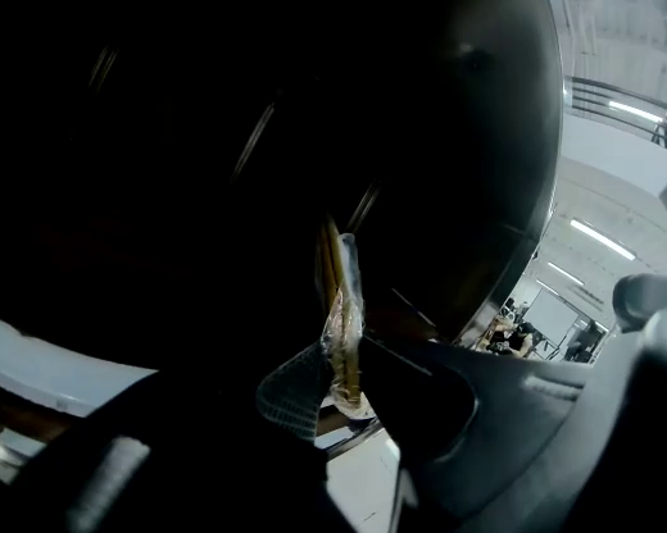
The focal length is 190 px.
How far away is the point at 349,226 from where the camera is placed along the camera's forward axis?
55.9 cm

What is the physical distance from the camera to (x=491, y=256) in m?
0.294

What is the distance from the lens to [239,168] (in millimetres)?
347

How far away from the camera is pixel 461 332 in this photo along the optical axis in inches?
12.90

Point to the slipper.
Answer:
(341, 299)

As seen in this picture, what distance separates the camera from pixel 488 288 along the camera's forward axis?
11.61 inches

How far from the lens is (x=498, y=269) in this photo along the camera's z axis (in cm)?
28.1

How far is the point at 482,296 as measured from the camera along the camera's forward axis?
11.90 inches

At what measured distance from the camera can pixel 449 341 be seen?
1.116 ft
